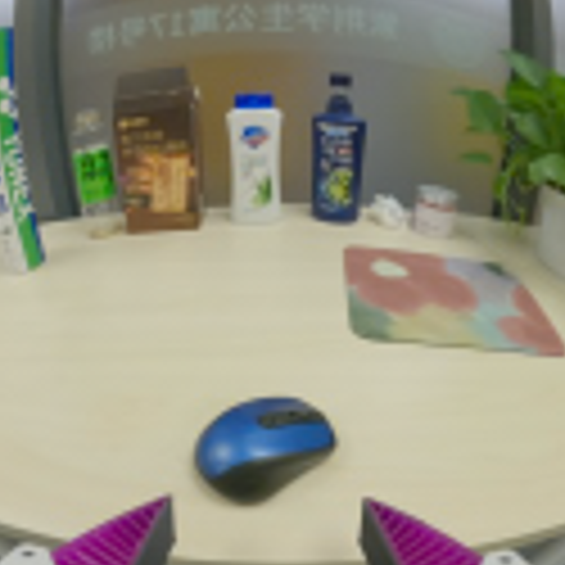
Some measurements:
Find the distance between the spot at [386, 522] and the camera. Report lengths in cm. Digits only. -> 12.4
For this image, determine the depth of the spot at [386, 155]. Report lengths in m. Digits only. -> 0.753
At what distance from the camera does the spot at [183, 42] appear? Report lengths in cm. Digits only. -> 63.2
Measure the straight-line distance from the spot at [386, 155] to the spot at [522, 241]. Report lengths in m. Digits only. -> 0.310
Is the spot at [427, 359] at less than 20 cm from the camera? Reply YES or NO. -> NO
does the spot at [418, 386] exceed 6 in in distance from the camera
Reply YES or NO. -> YES
